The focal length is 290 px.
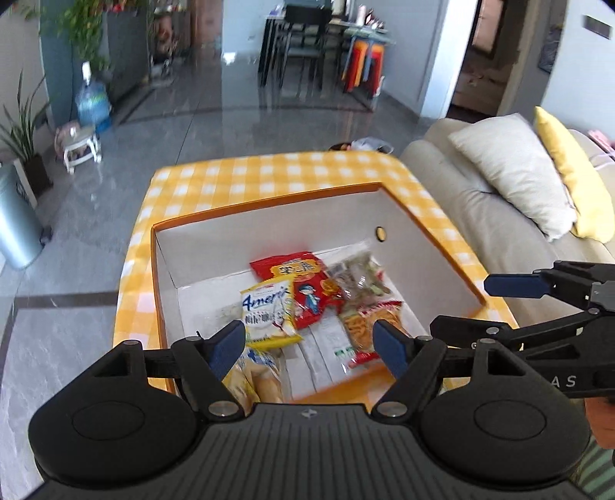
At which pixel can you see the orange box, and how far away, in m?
(440, 252), 0.301 m

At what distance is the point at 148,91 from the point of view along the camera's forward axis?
2303 millimetres

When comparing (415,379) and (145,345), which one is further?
(145,345)

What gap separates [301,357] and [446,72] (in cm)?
238.9

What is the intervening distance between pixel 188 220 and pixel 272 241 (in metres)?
0.115

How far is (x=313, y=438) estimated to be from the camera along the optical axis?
2.03 inches

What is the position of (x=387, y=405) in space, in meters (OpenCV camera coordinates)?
(0.019, 0.036, 0.062)

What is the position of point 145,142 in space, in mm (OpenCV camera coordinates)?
(-1022, -713, 1473)

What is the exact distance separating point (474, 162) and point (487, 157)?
43 millimetres

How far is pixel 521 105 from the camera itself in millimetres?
1865

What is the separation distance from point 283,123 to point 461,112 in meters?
2.226

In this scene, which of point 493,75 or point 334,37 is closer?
point 334,37

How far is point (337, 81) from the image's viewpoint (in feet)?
9.148

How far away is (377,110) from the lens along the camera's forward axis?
223.8cm

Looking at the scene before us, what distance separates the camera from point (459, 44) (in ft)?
5.011

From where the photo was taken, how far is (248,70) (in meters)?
2.901

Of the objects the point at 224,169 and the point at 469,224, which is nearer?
the point at 224,169

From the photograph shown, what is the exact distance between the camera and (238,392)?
211 millimetres
